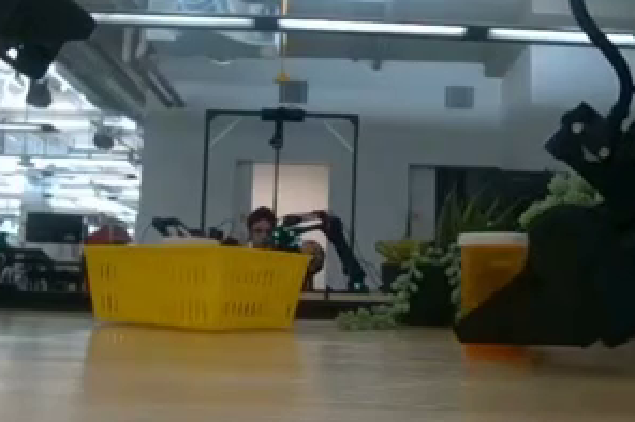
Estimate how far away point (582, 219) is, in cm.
29.4
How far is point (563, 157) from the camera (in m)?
0.365
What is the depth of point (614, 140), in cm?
33.6
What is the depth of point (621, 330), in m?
0.285
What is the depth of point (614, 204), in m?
0.347
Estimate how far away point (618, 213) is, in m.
0.346
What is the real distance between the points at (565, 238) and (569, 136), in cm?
7.3
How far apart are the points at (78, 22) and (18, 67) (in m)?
0.101
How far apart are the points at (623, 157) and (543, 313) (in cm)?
8.6
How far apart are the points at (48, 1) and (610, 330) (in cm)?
31.6
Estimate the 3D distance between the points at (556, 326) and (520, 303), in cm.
2.3
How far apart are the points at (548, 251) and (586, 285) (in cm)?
2.1
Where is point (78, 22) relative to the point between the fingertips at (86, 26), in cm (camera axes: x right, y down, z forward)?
-0.3, -0.1, -0.4
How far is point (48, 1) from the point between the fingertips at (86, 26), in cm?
2.2
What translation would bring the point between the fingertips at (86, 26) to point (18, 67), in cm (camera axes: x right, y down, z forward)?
-6.9, 0.6, 7.1
